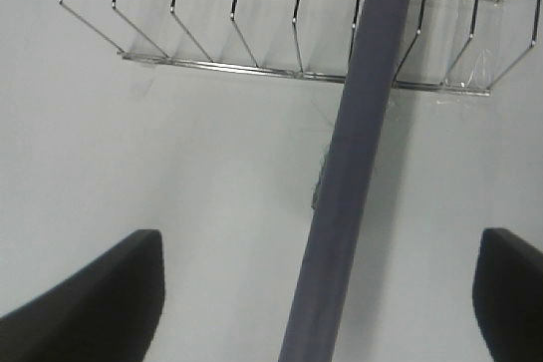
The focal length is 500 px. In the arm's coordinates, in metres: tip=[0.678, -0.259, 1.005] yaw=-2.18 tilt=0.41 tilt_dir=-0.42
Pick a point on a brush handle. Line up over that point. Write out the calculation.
Brush handle: at (353, 163)
Spot straight below the gripper: (334, 202)
Offset right in the image ≈ 0.011 m
Offset up in the image ≈ 0.021 m
Image right, in the arm's axes = (cos(yaw), sin(yaw)) = (cos(-2.18), sin(-2.18)) = (-0.572, -0.820)
Image up, in the arm's axes = (-sin(yaw), cos(yaw)) = (0.820, -0.572)
Move = offset right * image right + offset up * image up = 0.011 * (-0.572, -0.820) + 0.021 * (0.820, -0.572) = (0.011, -0.021) m
Target = tip + move = (0.678, -0.259) + (0.011, -0.021) = (0.689, -0.280) m
Length of the move = sqrt(0.011^2 + (-0.021)^2) = 0.024 m
Lined up before the move (within 0.02 m)? 0.024 >= 0.02, so no
